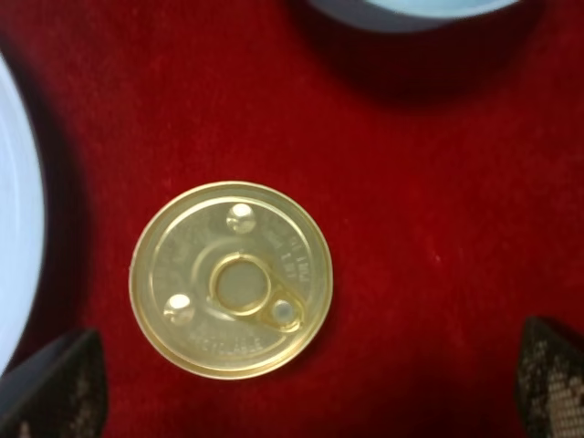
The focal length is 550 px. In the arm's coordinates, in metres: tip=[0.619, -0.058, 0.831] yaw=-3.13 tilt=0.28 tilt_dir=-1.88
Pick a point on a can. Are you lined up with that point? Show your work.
Can: at (232, 266)
Where the gripper would land: (276, 284)
Error right in the image ≈ -0.015 m
Error up in the image ≈ 0.006 m
Image right, in the arm's axes = (cos(yaw), sin(yaw)) = (cos(-3.13), sin(-3.13)) = (-1.000, -0.012)
Image up, in the arm's axes = (-sin(yaw), cos(yaw)) = (0.012, -1.000)
Move = error right × image right + error up × image up = -0.015 × (-1.000, -0.012) + 0.006 × (0.012, -1.000) = (0.015, -0.006) m
Target = tip + move = (0.619, -0.058) + (0.015, -0.006) = (0.634, -0.064) m
Distance to move = √(0.015² + (-0.006)²) = 0.016 m
Lined up (within 0.02 m)? 0.016 < 0.02, so yes
